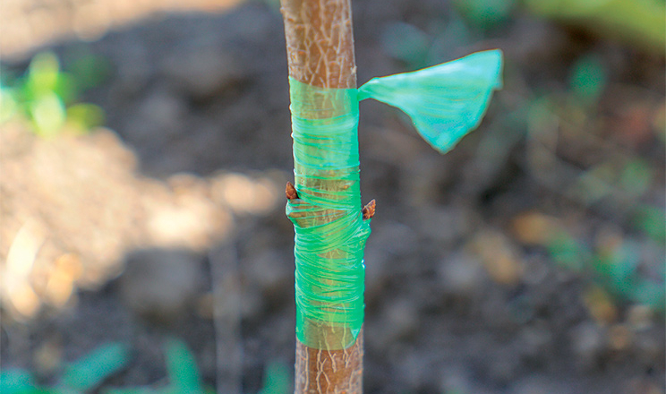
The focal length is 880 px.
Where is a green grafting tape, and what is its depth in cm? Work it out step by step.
Position in the image: (340, 190)
Endpoints: (297, 335), (477, 53)
Span in pixels = sqrt((477 - 297)^2 + (335 - 53)^2) = 335 px
Physical span: about 9.3 cm
Depth = focal length * physical span / span in pixels = 880 * 9.3 / 335 = 24.4 cm
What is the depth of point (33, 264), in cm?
46.4
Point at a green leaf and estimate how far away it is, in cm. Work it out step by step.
Position in the image: (95, 367)
Endpoints: (62, 385), (127, 349)
Span in pixels = sqrt((127 - 62)^2 + (385 - 349)^2) = 74 px
Physical span: about 3.5 cm
Depth = focal length * physical span / span in pixels = 880 * 3.5 / 74 = 41.6 cm
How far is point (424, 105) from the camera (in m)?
0.243
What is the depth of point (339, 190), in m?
0.247
